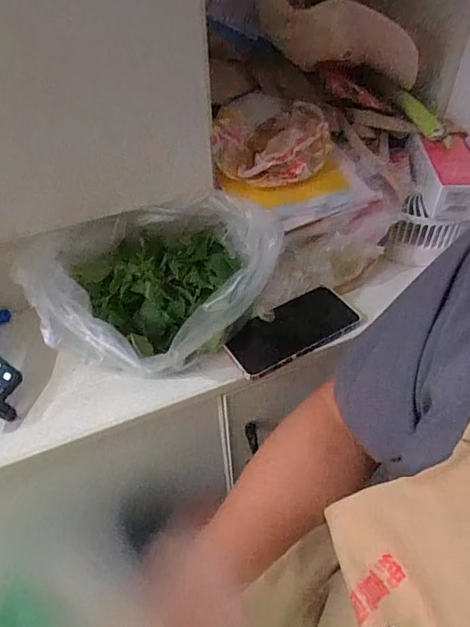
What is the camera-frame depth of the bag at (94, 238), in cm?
52.8
